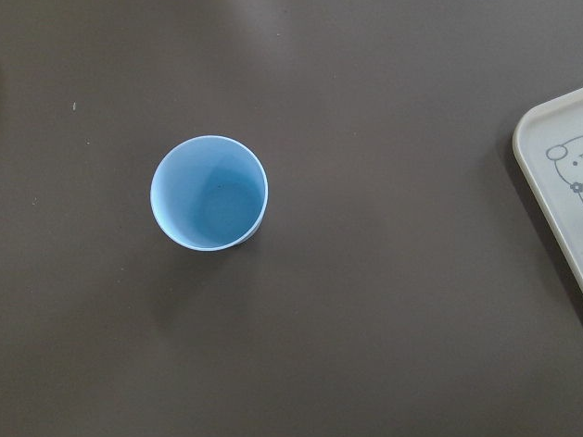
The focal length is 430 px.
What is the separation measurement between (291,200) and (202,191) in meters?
0.07

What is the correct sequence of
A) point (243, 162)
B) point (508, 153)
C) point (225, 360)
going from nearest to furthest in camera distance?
point (243, 162), point (225, 360), point (508, 153)

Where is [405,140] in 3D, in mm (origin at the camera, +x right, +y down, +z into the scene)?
(98, -67, 372)

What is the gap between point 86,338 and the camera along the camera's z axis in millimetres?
350

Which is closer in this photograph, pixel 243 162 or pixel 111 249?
pixel 243 162

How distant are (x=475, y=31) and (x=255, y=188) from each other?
24.4 centimetres

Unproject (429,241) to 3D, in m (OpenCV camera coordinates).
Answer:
(0.115, 0.019, 0.358)

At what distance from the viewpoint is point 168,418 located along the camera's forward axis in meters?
0.34

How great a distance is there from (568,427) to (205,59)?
42.7 cm

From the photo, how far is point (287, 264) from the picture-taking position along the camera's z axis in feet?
1.17

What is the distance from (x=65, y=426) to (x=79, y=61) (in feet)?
1.02

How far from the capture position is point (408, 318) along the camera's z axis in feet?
1.14

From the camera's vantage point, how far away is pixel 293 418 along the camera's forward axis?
0.34 metres

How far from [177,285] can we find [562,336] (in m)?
0.31

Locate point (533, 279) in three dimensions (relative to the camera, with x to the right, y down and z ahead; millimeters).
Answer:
(198, 50, 351)

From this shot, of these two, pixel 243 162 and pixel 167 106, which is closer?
pixel 243 162

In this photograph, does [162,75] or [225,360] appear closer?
[225,360]

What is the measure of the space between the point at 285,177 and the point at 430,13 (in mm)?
200

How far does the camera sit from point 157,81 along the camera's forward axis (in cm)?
38.5

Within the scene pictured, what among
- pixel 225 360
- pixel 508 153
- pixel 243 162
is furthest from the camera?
pixel 508 153

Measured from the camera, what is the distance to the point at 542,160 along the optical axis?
0.36 metres

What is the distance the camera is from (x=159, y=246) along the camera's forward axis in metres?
0.36

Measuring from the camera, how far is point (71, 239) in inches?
14.32
